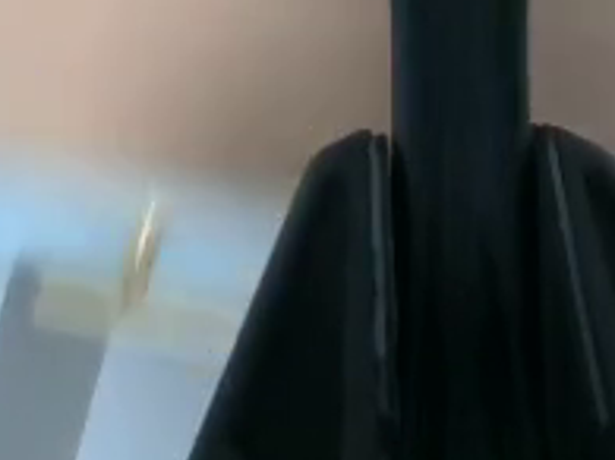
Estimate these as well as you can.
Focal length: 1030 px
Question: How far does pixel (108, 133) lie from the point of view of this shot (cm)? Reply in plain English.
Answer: Pixel (108, 133) has a depth from the camera of 18.6 centimeters.

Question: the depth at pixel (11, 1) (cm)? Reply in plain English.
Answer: Pixel (11, 1) appears at a camera distance of 19.5 centimeters.

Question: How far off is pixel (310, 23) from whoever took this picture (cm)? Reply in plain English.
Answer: In this image, the depth of pixel (310, 23) is roughly 18.6 centimeters.

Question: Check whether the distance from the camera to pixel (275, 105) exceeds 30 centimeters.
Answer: Nope

